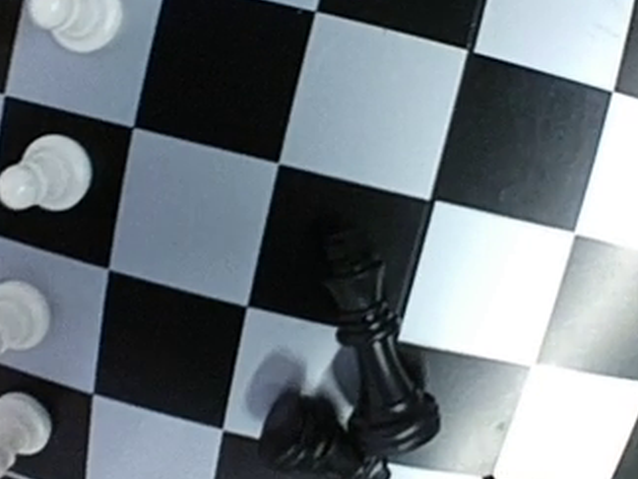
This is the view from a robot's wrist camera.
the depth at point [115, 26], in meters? It's about 0.13 meters away.
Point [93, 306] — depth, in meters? 0.15 meters.
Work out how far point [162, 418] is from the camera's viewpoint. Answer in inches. The camera is 6 inches from point [162, 418].
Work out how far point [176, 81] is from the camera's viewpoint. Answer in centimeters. 13 centimeters.
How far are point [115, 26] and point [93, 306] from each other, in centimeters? I'd say 6 centimeters.
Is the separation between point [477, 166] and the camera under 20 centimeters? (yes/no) yes
